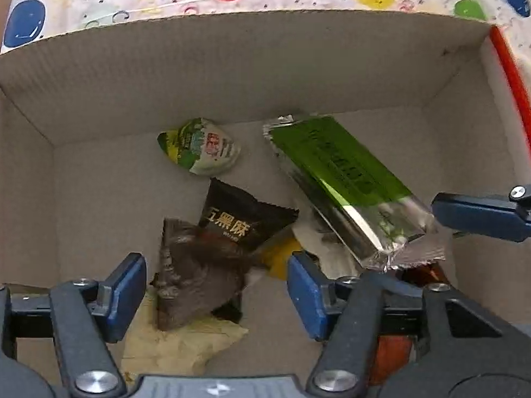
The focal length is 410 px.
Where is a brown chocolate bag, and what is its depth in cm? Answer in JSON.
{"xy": [195, 275], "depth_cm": 20.2}
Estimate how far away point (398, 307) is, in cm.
8.8
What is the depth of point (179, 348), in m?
0.19
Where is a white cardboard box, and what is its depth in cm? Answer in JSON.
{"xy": [233, 53], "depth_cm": 20.2}
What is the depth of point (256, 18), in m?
0.18
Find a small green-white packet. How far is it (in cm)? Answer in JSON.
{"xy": [202, 147], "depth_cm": 25.1}
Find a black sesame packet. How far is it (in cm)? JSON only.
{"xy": [243, 221], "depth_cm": 22.3}
